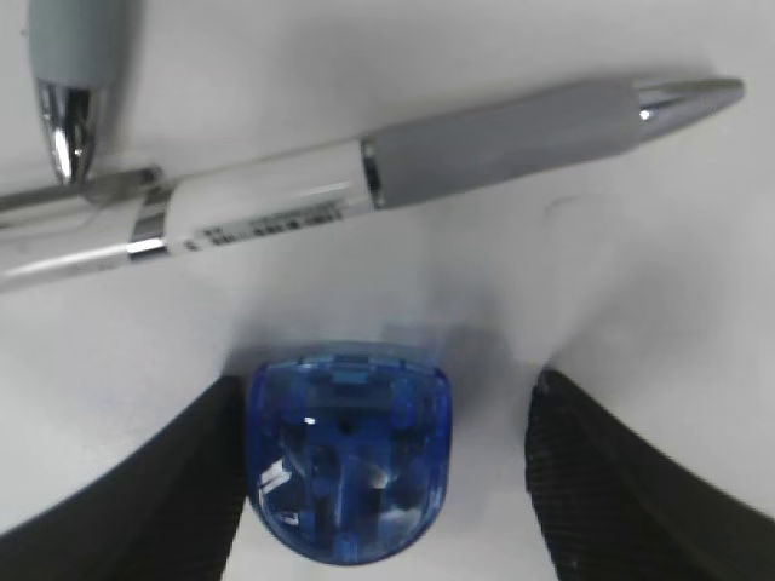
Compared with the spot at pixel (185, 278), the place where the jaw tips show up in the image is lower.
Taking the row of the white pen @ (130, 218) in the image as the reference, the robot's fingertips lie below it.
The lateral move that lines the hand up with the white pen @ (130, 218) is 4.0 cm to the left.
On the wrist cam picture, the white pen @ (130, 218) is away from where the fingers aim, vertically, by 4.2 cm up.
